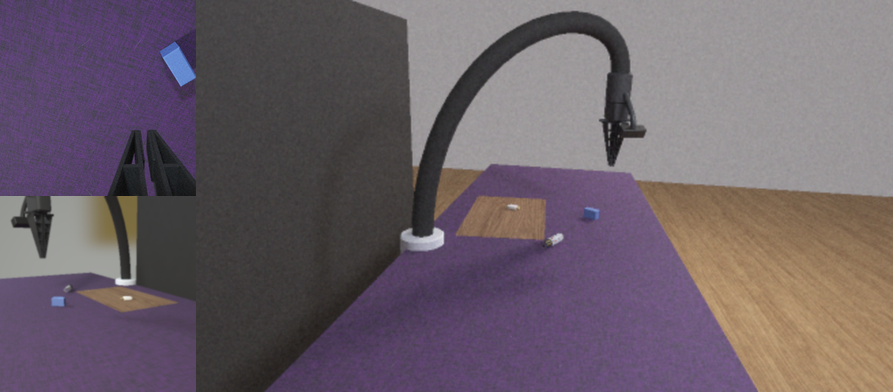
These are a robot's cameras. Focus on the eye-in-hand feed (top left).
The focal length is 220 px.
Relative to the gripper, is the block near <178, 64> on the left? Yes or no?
No

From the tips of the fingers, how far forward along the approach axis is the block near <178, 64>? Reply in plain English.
Only counting the approach direction, the block near <178, 64> is forward of the fingertip plane by 4.5 inches.

